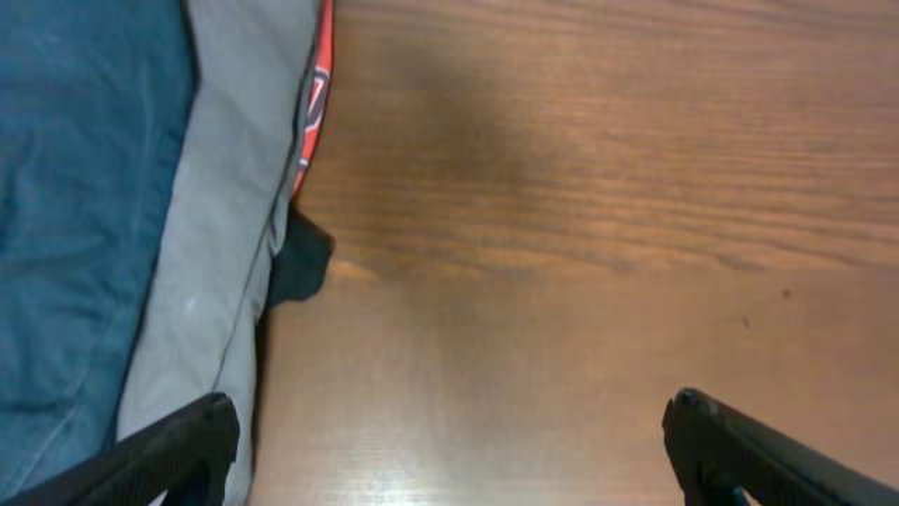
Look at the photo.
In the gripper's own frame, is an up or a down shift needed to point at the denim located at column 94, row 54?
up
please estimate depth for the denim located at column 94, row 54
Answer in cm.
28.1 cm
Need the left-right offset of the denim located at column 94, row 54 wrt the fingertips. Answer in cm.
left 22.3 cm
